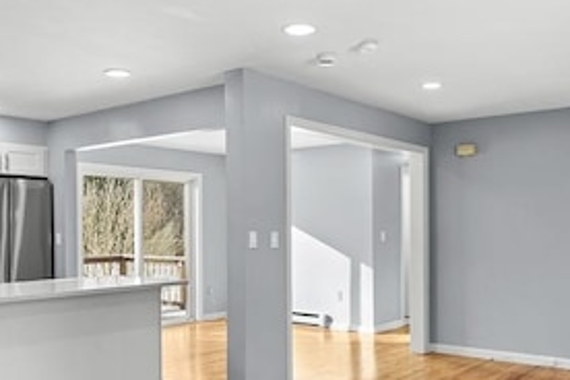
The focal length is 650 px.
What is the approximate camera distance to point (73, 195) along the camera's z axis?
6.57 metres

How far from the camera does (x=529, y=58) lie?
4.32 metres

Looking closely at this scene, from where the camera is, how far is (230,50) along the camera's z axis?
4.17m

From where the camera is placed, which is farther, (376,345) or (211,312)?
(211,312)

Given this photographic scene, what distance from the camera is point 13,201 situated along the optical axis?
6.34m

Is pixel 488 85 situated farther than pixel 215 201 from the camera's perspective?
No

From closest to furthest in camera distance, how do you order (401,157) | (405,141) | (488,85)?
(488,85) → (405,141) → (401,157)

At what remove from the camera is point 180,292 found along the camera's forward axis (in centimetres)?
915

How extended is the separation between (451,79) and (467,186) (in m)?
1.85

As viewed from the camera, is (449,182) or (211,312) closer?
(449,182)

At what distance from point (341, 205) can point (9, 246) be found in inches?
157

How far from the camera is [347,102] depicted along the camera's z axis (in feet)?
18.4

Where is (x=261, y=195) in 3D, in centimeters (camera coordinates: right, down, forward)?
(-16, 5, 464)

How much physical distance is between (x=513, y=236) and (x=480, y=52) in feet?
8.27

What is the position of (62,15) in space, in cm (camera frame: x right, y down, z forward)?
(-116, -90, 362)

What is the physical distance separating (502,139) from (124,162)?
4478 mm

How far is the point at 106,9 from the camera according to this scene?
3.50 m

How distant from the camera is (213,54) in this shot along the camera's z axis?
4.28 m

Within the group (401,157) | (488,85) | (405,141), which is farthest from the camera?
(401,157)

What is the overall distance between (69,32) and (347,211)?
502cm

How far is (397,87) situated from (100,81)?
2275 mm

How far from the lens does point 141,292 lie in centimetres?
476

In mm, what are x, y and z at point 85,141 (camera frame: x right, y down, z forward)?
(-1893, -436, 6409)
